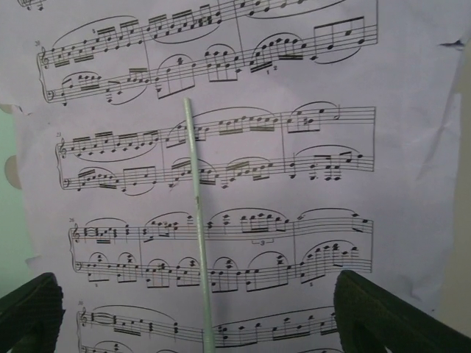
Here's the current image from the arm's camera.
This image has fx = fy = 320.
| fingertip distance (the white page at column 319, row 209) | 7 centimeters |
